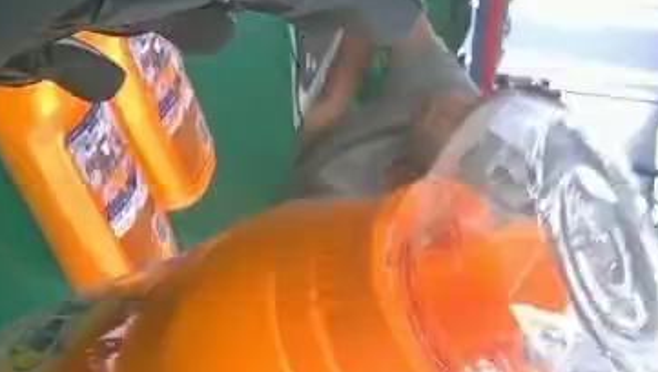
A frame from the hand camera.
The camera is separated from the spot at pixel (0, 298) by 491 mm.
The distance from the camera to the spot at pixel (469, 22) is 2353 mm.
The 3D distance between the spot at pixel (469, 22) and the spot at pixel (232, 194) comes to 1663 mm.
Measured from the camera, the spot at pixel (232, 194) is 841 mm away.
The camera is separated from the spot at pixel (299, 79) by 993 mm.
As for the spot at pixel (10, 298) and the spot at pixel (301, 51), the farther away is the spot at pixel (301, 51).
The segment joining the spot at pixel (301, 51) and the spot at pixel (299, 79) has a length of 35 mm.
